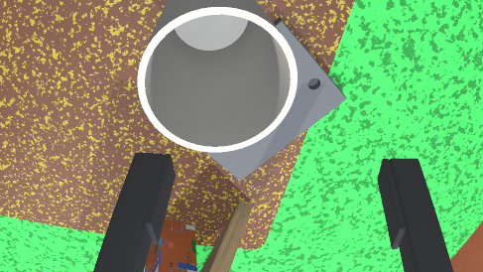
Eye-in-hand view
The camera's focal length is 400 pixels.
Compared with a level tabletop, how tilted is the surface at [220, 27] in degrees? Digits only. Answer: 0
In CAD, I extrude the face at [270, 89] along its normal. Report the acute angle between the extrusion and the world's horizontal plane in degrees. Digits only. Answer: 2
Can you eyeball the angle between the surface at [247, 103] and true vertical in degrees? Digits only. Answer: 2
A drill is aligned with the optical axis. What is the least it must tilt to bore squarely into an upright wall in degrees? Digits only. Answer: 56
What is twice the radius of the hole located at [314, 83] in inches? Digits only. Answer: 0.4
